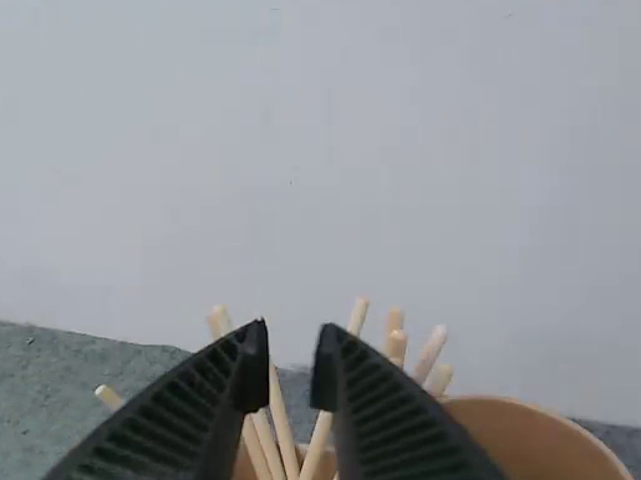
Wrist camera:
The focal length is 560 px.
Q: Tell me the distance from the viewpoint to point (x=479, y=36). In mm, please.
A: 341 millimeters
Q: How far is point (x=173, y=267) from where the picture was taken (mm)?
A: 499 millimeters
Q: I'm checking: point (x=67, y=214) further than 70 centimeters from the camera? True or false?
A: false
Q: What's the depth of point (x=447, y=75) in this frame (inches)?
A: 14.0 inches
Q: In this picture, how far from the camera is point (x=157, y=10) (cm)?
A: 38.0 centimeters
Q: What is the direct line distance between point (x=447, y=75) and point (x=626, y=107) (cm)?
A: 10.4 centimeters
